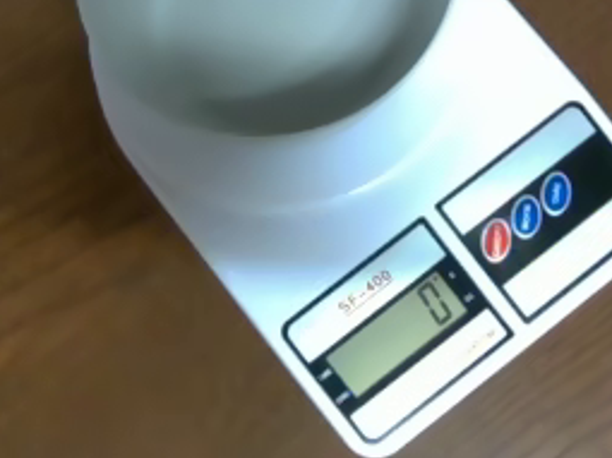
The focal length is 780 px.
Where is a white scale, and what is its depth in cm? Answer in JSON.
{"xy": [416, 252], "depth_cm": 28.6}
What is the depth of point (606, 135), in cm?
29.0
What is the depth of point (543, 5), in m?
0.320
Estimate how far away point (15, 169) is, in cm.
31.9
